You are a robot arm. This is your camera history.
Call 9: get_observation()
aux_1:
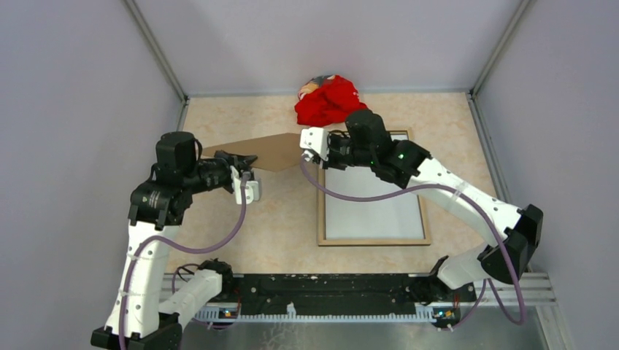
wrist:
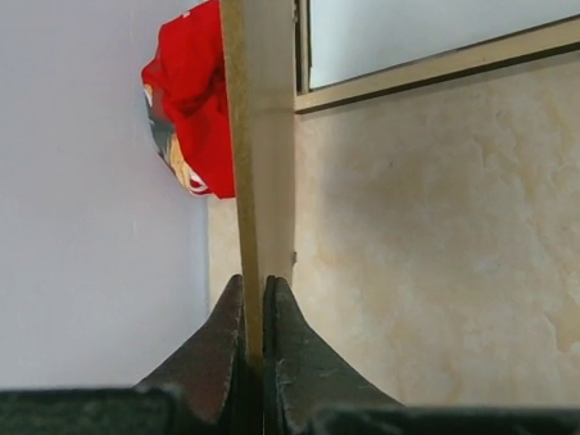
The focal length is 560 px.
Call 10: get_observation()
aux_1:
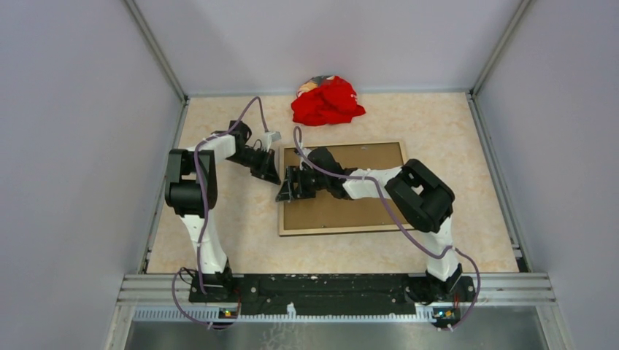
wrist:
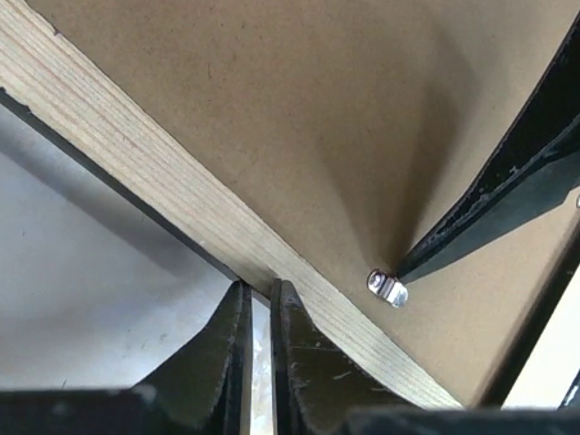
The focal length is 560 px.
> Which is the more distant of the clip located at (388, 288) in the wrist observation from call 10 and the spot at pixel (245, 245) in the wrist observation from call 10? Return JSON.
{"value": "clip located at (388, 288) in the wrist observation from call 10"}
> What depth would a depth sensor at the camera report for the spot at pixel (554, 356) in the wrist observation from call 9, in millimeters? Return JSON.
{"value_mm": 412}
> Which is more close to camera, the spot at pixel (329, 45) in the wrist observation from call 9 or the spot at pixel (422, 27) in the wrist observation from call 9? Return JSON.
{"value": "spot at pixel (422, 27) in the wrist observation from call 9"}
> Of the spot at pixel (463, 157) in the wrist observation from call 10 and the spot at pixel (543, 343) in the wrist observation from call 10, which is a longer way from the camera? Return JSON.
{"value": "spot at pixel (543, 343) in the wrist observation from call 10"}
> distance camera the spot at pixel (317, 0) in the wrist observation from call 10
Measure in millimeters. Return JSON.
{"value_mm": 152}
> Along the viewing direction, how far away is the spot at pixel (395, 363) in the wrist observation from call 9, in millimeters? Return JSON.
{"value_mm": 518}
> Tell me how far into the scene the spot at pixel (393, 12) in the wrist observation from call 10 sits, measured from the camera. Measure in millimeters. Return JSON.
{"value_mm": 171}
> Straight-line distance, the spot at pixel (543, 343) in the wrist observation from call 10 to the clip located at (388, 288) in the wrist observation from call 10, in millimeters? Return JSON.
{"value_mm": 159}
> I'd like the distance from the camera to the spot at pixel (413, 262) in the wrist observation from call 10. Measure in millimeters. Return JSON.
{"value_mm": 195}
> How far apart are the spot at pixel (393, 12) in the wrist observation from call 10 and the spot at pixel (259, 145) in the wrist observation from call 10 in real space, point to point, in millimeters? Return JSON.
{"value_mm": 62}
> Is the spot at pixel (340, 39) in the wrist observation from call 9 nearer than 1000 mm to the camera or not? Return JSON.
{"value": true}
